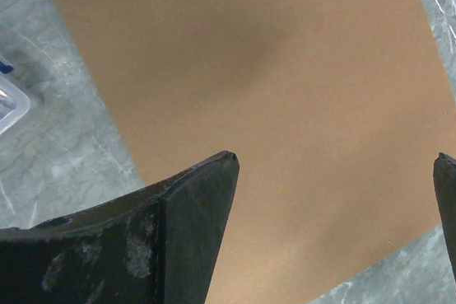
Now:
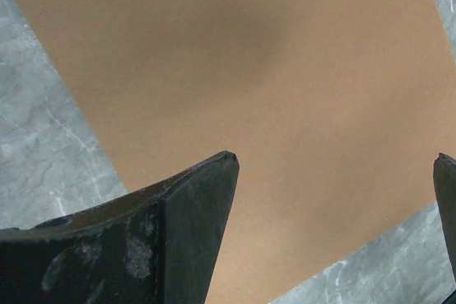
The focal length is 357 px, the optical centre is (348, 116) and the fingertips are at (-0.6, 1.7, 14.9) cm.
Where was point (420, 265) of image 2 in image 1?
[421, 289]
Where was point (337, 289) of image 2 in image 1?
out of view
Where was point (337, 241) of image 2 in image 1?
[343, 263]
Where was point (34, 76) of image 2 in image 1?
[84, 106]
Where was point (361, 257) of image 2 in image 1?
[366, 279]
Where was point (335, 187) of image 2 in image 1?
[342, 211]
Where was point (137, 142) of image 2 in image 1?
[167, 167]
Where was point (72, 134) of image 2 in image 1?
[112, 158]
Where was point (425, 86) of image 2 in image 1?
[426, 119]
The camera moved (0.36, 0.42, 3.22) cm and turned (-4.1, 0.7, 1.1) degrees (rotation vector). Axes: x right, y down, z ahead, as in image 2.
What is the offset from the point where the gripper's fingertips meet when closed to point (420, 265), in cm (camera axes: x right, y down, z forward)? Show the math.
Same point in image 1: (421, 289)
Lens distortion: small
Without the rotation = (421, 289) rotated by (4.1, -0.7, -1.1) degrees = (417, 257)
Shift in y = 257 - 265 = -8 px, too small to triangulate
Depth by eye ≈ 36.4 cm
Right of the camera = (x - centre x) × depth / focal length = (420 - 348) × 36.4 / 357 = 7.3 cm
Down from the camera = (y - centre y) × depth / focal length = (265 - 116) × 36.4 / 357 = 15.2 cm
Offset = (right, down, depth) - fingertips = (7.3, 15.2, 36.4) - (-0.6, 1.7, 14.9) = (7.9, 13.5, 21.5) cm
Is that point where the fingertips would close? no
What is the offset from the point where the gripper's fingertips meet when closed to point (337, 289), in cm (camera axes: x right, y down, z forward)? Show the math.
Same point in image 1: out of view, so can't triangulate
Depth by eye ≈ 33.3 cm
Right of the camera = (x - centre x) × depth / focal length = (337 - 348) × 33.3 / 357 = -1.0 cm
Down from the camera = (y - centre y) × depth / focal length = (289 - 116) × 33.3 / 357 = 16.1 cm
Offset = (right, down, depth) - fingertips = (-1.0, 16.1, 33.3) - (-0.6, 1.7, 14.9) = (-0.4, 14.4, 18.4) cm
Is that point where the fingertips would close? no
